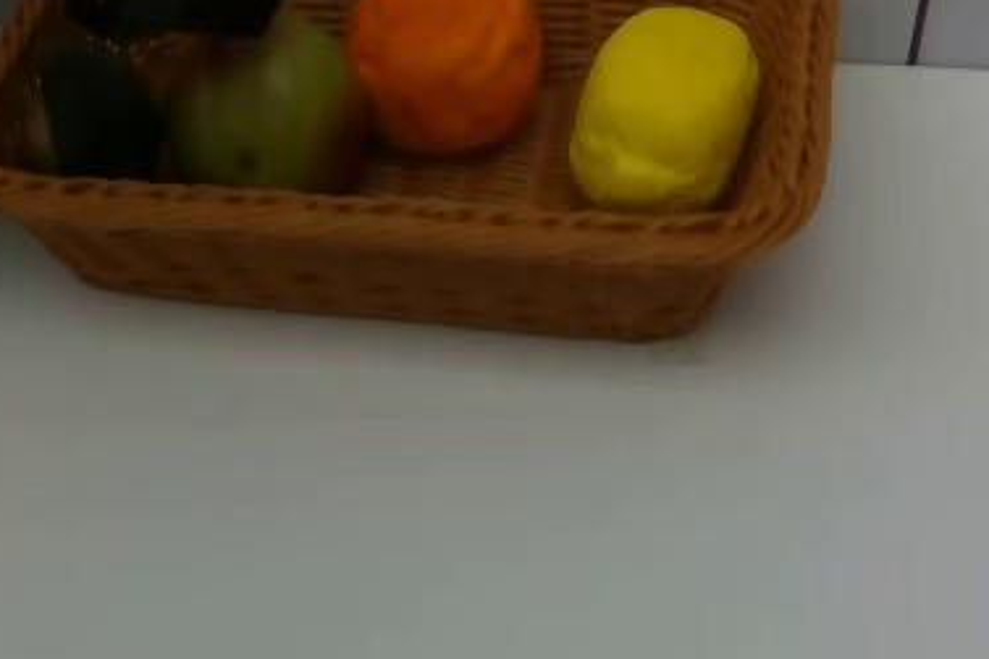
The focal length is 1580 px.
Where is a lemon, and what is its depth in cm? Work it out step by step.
Location: (665, 114)
Opposite edges: (584, 91), (746, 132)
Apparent span = sqrt((746 - 584)^2 + (132 - 91)^2) = 167 px
Physical span ≈ 5.7 cm
Distance = focal length * physical span / apparent span = 1580 * 5.7 / 167 = 53.9 cm
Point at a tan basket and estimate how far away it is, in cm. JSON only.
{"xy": [491, 242], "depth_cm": 48.7}
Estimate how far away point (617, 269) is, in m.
0.490
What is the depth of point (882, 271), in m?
0.563
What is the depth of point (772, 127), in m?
0.544
